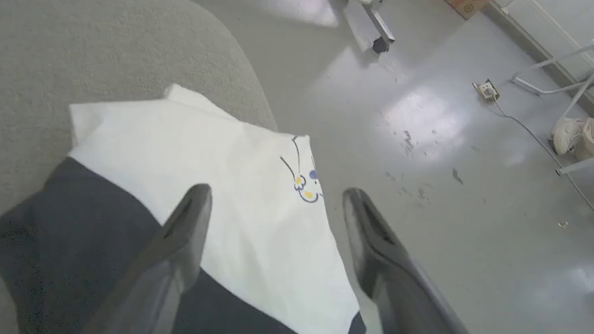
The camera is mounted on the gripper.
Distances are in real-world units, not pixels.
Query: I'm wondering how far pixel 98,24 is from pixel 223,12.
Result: 0.863 metres
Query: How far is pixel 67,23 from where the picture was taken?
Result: 0.231 metres
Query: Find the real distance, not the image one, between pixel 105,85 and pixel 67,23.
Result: 0.063 metres
